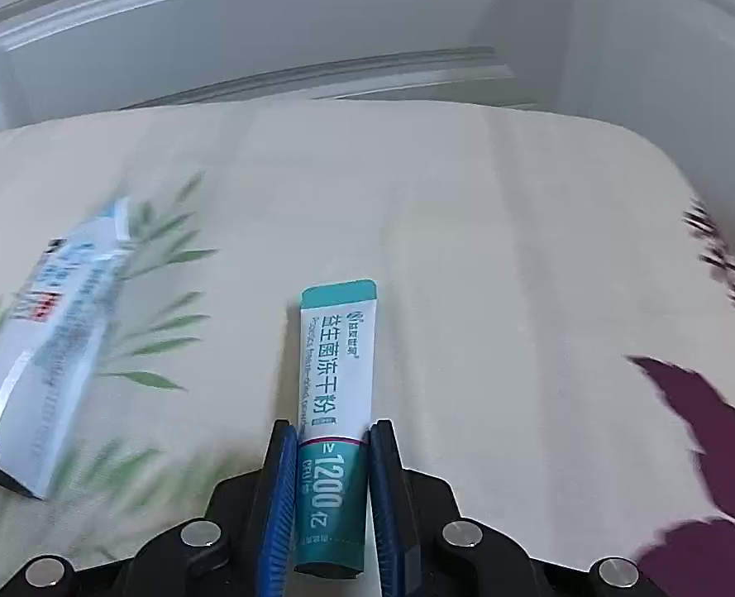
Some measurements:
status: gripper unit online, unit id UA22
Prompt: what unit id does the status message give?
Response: the unit id is UA22.

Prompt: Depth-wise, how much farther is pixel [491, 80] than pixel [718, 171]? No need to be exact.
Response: About 0.19 m

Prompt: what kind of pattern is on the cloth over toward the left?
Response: it has green leafy sprigs printed on a pale background.

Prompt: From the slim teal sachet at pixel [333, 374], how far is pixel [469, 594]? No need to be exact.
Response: About 0.08 m

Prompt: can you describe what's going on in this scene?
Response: a black gripper with blue-lined fingers is positioned around a slim white and teal packet on a pale cloth with plant prints. another mostly white and light blue packet lies off to the left. behind the table there's a greyish white panelled surface.

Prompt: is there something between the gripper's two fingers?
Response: yes, a slim white and teal packet is sitting between them.

